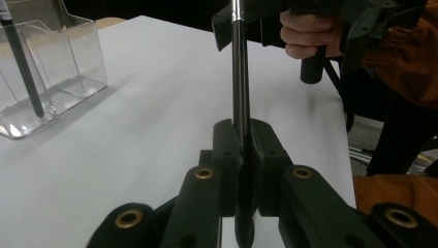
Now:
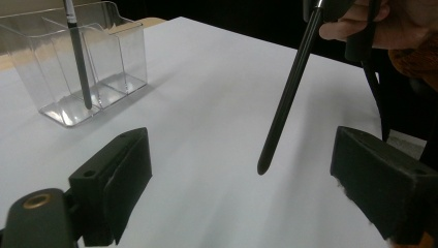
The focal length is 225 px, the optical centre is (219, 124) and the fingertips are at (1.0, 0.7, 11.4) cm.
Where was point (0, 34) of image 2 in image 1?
out of view
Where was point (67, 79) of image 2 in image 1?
[11, 86]
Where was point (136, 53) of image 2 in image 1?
[91, 53]
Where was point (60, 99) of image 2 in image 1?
[2, 110]
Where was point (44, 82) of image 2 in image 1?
out of view
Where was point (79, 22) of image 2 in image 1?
[19, 21]
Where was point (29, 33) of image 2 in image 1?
out of view
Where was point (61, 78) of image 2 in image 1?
[3, 85]
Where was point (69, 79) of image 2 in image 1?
[14, 86]
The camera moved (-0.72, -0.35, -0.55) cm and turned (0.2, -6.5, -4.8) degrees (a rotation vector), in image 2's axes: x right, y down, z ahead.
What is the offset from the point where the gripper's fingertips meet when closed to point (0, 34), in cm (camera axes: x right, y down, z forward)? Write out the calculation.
Same point in image 1: out of view, so can't triangulate
Estimated depth ~ 20.0 cm
Right of the camera = (x - centre x) * depth / focal length = (0 - 219) * 20.0 / 225 = -19.5 cm
Down from the camera = (y - centre y) * depth / focal length = (34 - 124) * 20.0 / 225 = -8.0 cm
Offset = (right, down, depth) - fingertips = (-19.5, -8.0, 20.0) - (1.0, 0.7, 11.4) = (-20.5, -8.7, 8.6) cm
Would closing now pinch that exact spot? no
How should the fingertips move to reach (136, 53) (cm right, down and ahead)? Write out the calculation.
Same point in image 1: (91, 53)
Lens distortion: small
Without the rotation = (91, 53) rotated by (-0.2, 6.5, 4.8) degrees = (129, 49)
Parallax in x = 129 - 136 = -7 px, too small to triangulate
Estimated depth ~ 28.6 cm
Right of the camera = (x - centre x) * depth / focal length = (136 - 219) * 28.6 / 225 = -10.6 cm
Down from the camera = (y - centre y) * depth / focal length = (53 - 124) * 28.6 / 225 = -9.0 cm
Offset = (right, down, depth) - fingertips = (-10.6, -9.0, 28.6) - (1.0, 0.7, 11.4) = (-11.6, -9.7, 17.2) cm
Would closing now pinch that exact spot? no
